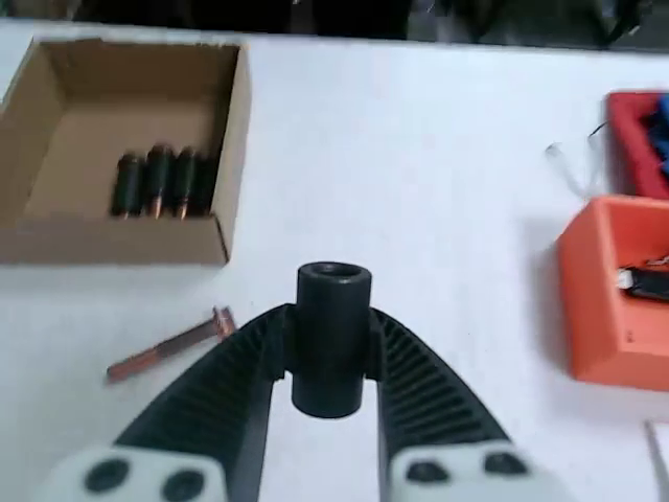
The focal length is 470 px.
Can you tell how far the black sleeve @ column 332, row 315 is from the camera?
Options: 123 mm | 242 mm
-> 123 mm
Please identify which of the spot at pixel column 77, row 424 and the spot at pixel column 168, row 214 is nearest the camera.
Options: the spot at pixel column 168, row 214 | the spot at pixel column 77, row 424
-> the spot at pixel column 77, row 424
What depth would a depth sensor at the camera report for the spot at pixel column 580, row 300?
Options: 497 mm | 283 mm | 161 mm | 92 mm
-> 283 mm
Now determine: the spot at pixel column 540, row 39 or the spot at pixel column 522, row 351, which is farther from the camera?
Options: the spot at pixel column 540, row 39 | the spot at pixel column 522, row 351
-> the spot at pixel column 540, row 39
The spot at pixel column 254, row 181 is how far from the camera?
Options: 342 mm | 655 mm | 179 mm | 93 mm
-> 342 mm
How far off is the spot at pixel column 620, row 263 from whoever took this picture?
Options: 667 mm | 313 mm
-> 313 mm
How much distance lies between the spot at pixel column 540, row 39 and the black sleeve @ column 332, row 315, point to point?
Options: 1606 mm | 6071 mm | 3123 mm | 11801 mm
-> 1606 mm
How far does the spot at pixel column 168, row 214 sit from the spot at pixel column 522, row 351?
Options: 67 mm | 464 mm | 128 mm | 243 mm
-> 243 mm
